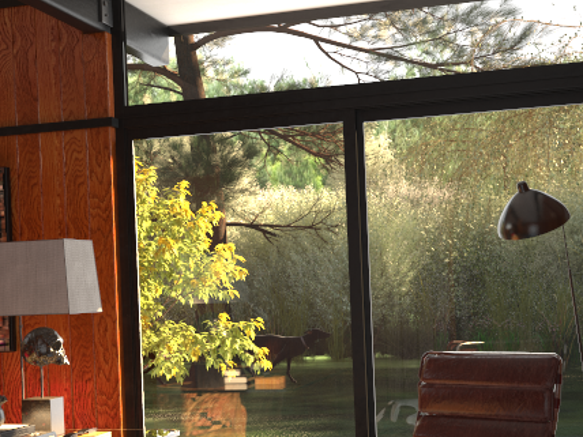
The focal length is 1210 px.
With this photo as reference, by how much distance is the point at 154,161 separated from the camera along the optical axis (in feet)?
18.2

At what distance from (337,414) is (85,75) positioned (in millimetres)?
1923

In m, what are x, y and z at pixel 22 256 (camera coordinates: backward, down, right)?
(-4.36, 0.14, -0.99)

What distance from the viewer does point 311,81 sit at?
5392mm

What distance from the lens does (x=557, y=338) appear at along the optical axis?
514 cm

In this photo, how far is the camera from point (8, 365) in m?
5.58

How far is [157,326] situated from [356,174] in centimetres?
113

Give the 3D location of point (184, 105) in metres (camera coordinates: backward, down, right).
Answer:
(-5.50, -0.51, -0.49)

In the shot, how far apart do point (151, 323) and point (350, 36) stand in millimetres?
1558

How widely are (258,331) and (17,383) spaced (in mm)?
1183

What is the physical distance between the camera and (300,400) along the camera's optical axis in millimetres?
5331

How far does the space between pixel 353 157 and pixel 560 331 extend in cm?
113

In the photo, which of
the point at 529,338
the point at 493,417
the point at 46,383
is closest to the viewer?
the point at 493,417

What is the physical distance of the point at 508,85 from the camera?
17.0 feet

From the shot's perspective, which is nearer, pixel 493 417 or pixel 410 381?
pixel 493 417

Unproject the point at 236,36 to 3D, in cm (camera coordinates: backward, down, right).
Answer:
(-548, -82, -25)

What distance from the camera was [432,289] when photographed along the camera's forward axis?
5269mm

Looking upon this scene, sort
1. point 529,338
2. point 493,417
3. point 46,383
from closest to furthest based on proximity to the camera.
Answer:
1. point 493,417
2. point 529,338
3. point 46,383

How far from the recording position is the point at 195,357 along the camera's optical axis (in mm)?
5451

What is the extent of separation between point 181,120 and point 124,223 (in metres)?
0.54

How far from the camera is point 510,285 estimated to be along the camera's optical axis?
17.1 ft

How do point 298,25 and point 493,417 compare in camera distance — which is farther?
point 298,25
